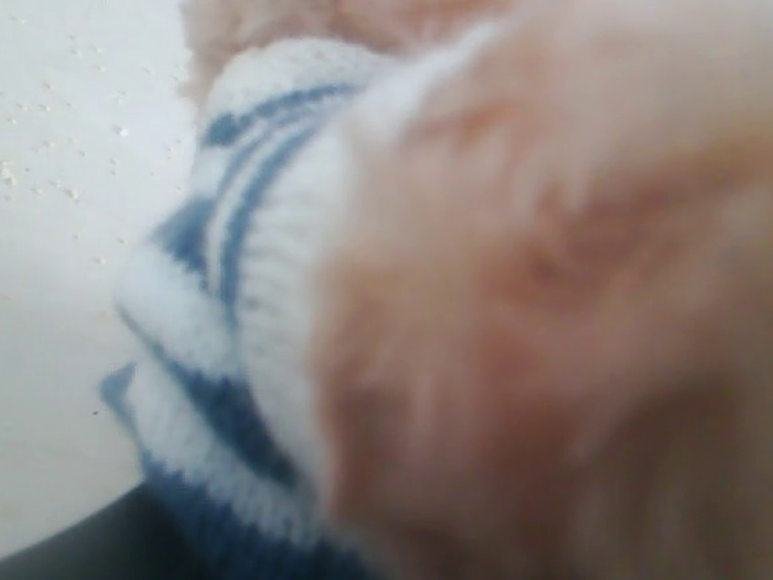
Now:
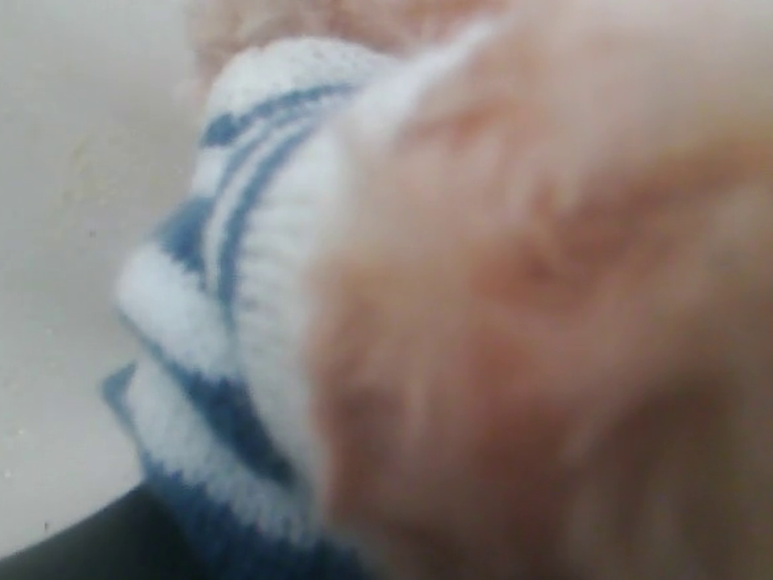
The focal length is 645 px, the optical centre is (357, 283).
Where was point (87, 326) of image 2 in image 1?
out of view
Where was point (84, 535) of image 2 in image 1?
on the gripper
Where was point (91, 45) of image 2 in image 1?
out of view
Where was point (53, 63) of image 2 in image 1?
out of view
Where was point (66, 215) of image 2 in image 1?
out of view
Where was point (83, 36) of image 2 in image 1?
out of view
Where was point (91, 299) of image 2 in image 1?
out of view
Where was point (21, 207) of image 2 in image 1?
out of view
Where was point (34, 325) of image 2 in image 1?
out of view
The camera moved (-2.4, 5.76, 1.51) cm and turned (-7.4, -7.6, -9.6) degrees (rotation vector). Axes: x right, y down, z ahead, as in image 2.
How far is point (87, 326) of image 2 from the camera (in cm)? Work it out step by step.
Match in image 1: out of view, so can't triangulate
Depth by eye ≈ 18.7 cm
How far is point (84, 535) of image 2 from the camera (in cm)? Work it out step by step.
Match in image 1: it moves with the camera, so can't triangulate
Depth by eye ≈ 6.8 cm
